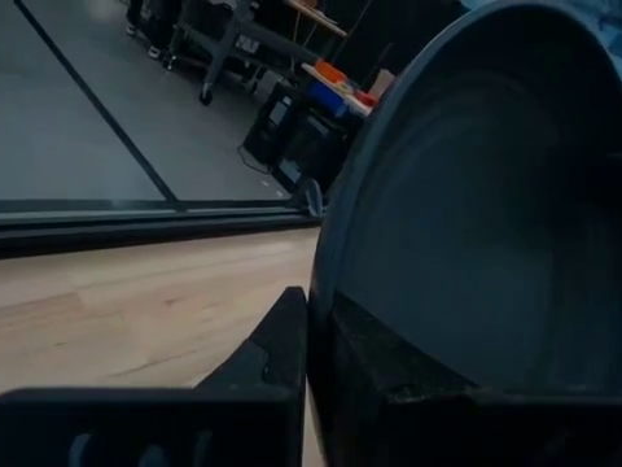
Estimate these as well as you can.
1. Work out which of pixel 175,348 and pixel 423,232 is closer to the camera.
pixel 423,232
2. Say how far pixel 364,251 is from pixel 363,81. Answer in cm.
329.9 centimeters
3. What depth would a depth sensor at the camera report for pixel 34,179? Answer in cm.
166.4 centimeters
